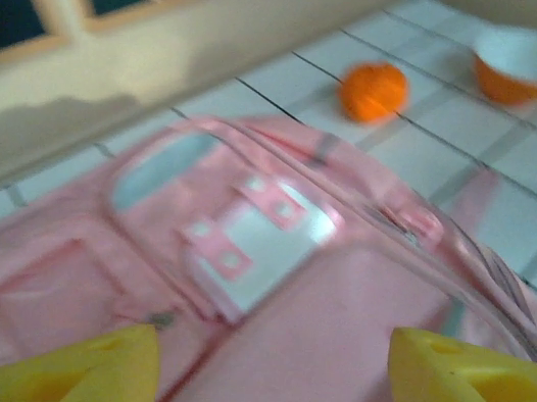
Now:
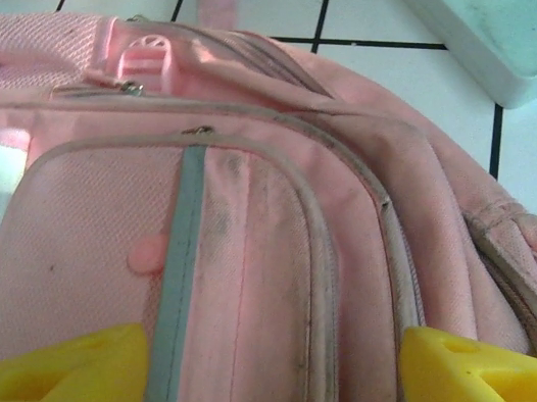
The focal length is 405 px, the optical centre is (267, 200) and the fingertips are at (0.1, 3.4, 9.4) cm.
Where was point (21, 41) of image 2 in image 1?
[350, 163]
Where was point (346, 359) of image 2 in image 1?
out of view
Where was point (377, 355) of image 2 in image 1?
out of view
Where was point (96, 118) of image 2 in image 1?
[383, 238]
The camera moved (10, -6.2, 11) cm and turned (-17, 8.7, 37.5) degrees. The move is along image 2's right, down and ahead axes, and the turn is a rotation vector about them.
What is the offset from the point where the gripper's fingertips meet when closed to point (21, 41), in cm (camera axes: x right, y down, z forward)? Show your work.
In image 1: (350, 163)
Lens distortion: small
Corrected for the turn = (350, 163) rotated by (17, -8.7, -37.5) degrees = (213, 17)
Disparity in x = 213 - 21 = 192 px
Pixels from centre = 213 - 267 = -54 px
Depth = (focal length * move right - pixels from centre * move ahead) / disparity = (405 * 10 - (-54) * 11) / 192 = (4050 - (-594)) / 192 = 4644 / 192 = 24.2 cm
Right of the camera ≈ -14.9 cm
Down from the camera ≈ -9.6 cm
Offset = (right, down, depth) - fingertips = (-14.9, -9.6, 24.2) - (0.1, 3.4, 9.4) = (-15.0, -13.0, 14.8) cm
Between the fingers? no
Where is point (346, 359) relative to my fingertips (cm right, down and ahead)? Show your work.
In image 1: out of view, so can't triangulate
Depth by eye ≈ 12.1 cm
Right of the camera = (x - centre x) * depth / focal length = (346 - 267) * 12.1 / 405 = 2.4 cm
Down from the camera = (y - centre y) * depth / focal length = (359 - 200) * 12.1 / 405 = 4.8 cm
Offset = (right, down, depth) - fingertips = (2.4, 4.8, 12.1) - (0.1, 3.4, 9.4) = (2.3, 1.4, 2.7) cm
Between the fingers? no
